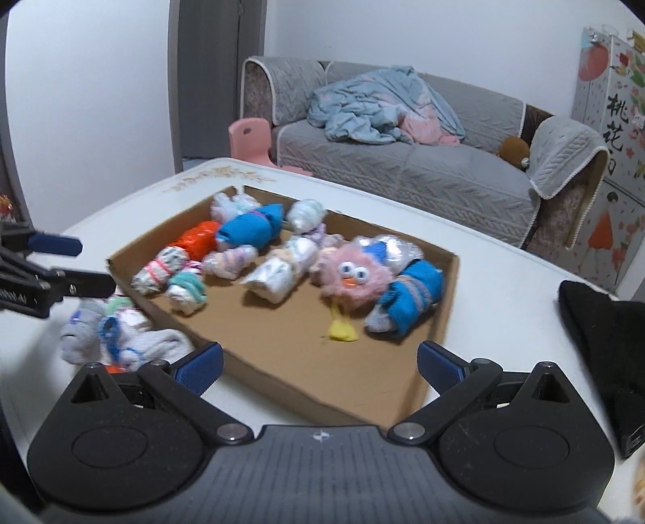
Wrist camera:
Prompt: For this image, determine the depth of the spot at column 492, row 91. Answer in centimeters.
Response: 119.6

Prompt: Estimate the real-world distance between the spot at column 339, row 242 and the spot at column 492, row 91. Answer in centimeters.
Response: 158.8

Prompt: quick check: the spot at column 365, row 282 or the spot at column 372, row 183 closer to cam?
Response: spot at column 365, row 282

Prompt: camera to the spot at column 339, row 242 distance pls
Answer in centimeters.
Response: 33.1

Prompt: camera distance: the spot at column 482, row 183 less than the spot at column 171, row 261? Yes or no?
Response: no

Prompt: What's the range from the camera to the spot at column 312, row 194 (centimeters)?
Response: 51.5

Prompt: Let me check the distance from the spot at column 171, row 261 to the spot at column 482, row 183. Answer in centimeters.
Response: 109.1

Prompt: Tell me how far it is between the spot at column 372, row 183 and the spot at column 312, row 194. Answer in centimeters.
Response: 74.2

